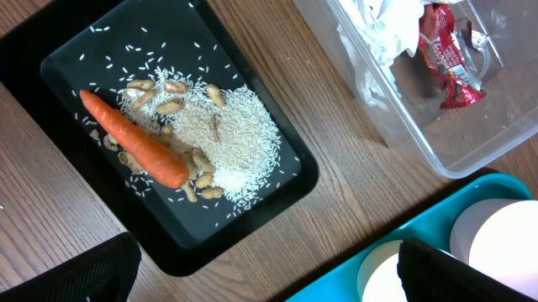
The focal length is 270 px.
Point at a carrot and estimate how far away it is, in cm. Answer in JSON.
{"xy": [163, 164], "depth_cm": 25.8}
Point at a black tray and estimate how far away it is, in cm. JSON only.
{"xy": [180, 248], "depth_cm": 30.4}
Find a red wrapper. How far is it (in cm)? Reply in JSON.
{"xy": [438, 47], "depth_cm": 25.6}
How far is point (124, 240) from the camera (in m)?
0.087
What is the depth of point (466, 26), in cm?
28.9
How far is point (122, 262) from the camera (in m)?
0.085
